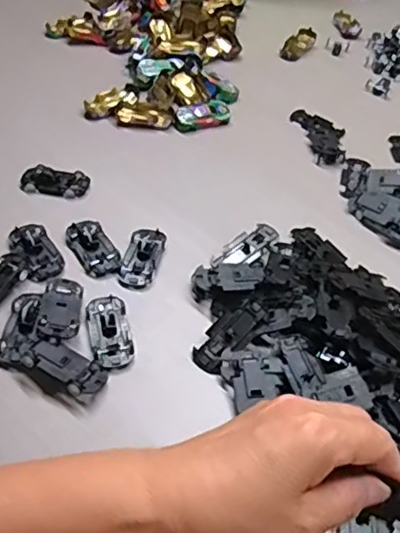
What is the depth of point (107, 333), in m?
0.446
